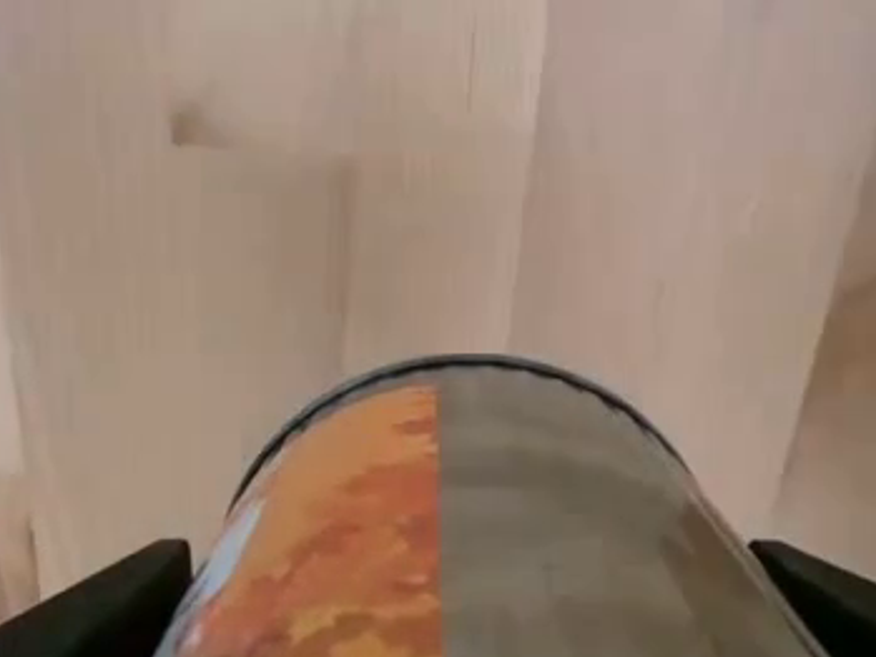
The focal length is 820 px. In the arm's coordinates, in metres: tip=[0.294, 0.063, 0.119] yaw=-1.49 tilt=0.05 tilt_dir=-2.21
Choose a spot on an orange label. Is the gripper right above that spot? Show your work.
Orange label: at (304, 640)
Going straight down, the gripper lands at: (419, 323)
Offset right in the image ≈ -0.018 m
Offset up in the image ≈ 0.020 m, after correcting for the viewing angle (in raw pixels, the point is below the landing spot)
Image right, in the arm's axes = (cos(yaw), sin(yaw)) = (cos(-1.49), sin(-1.49)) = (0.081, -0.997)
Image up, in the arm's axes = (-sin(yaw), cos(yaw)) = (0.997, 0.081)
Move = offset right · image right + offset up · image up = -0.018 · (0.081, -0.997) + 0.020 · (0.997, 0.081) = (0.018, 0.020) m
Target = tip + move = (0.294, 0.063) + (0.018, 0.020) = (0.312, 0.083) m
Length of the move = √(0.018² + 0.020²) = 0.027 m
Lined up (within 0.02 m)? 0.027 ≥ 0.02, so no
